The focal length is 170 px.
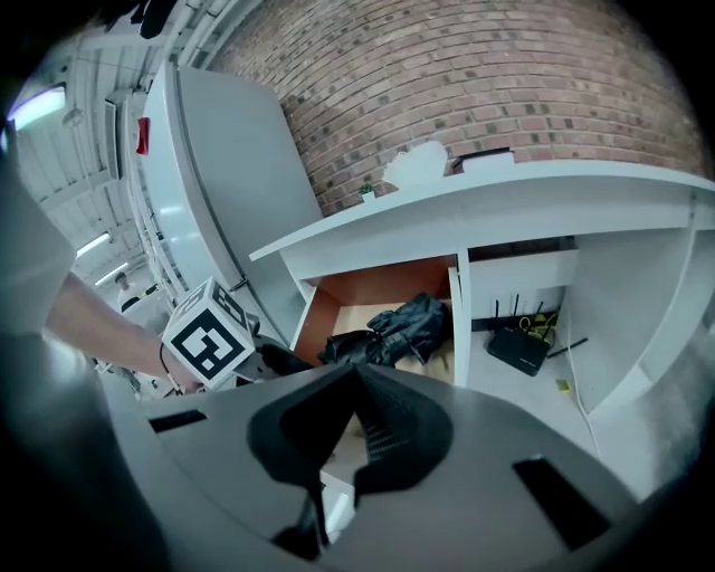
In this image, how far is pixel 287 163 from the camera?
0.592 m

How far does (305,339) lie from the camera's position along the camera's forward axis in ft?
1.076

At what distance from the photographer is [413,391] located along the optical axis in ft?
0.230

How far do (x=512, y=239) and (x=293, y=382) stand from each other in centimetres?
26.2

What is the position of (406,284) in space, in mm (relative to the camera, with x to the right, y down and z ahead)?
(87, 1, 305)

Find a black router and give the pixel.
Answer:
[517,349]

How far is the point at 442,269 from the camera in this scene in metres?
0.250

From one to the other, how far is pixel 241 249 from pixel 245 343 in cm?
39.3

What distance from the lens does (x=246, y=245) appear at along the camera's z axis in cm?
42.6

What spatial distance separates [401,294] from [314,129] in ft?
2.807

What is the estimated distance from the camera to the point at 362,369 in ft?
0.325

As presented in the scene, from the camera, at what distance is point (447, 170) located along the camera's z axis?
0.539 metres

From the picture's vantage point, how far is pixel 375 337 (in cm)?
24.6

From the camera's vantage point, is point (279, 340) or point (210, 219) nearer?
point (210, 219)

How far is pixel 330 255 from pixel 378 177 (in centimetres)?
57.1

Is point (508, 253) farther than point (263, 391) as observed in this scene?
Yes

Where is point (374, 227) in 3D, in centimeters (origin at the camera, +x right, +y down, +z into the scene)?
(2.1, -7.6, 21.9)

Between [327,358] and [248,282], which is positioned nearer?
[327,358]

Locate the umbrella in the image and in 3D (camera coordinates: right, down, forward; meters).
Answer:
(391, 331), at (0.049, 0.071, 0.246)
